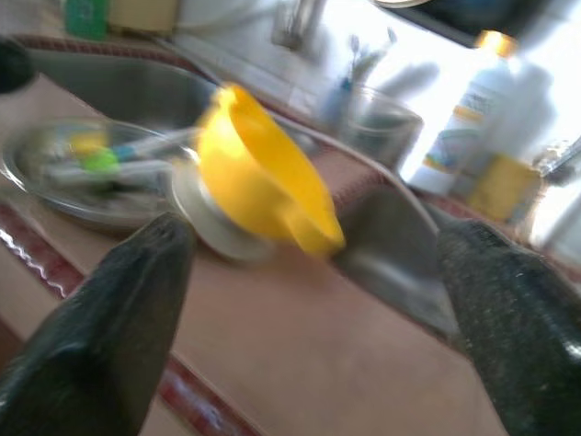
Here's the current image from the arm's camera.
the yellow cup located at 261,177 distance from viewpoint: 21 cm
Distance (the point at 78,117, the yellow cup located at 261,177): 25 cm
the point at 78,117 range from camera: 35 cm
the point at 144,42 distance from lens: 71 cm
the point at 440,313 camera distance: 50 cm
